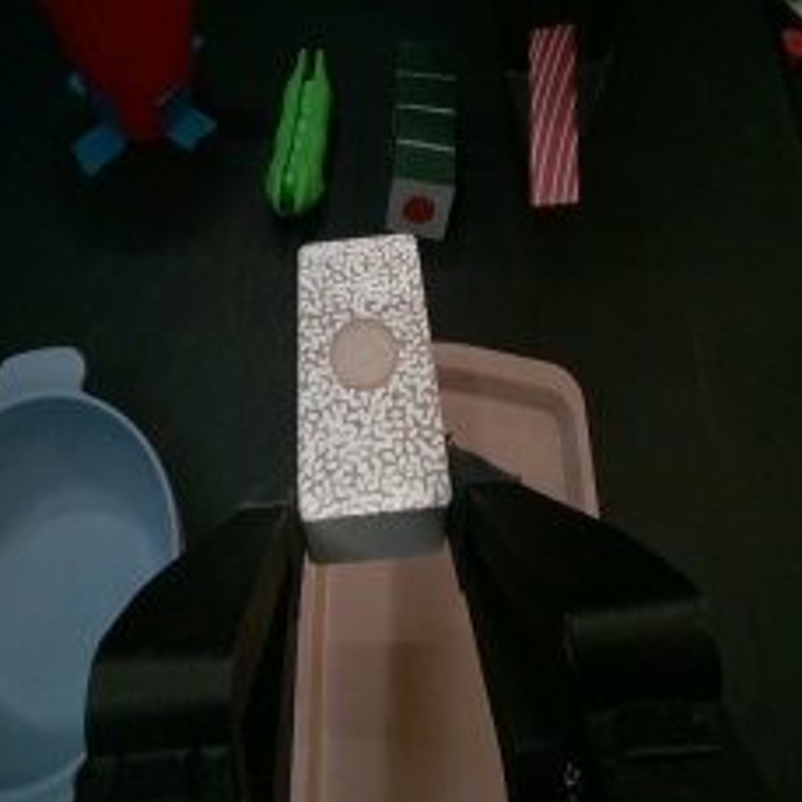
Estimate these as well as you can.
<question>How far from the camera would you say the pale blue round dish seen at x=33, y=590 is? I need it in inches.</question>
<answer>That's 10.4 inches.</answer>
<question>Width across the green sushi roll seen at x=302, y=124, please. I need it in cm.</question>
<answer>3.0 centimetres wide.</answer>
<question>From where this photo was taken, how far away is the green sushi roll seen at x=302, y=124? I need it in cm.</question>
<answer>Approximately 33.5 centimetres.</answer>
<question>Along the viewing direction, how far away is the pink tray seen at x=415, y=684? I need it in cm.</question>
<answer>26.5 centimetres, roughly.</answer>
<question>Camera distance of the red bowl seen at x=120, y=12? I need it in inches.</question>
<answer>Maybe 11.1 inches.</answer>
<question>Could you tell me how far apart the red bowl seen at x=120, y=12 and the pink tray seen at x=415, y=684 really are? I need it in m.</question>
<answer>They're about 0.295 metres apart.</answer>
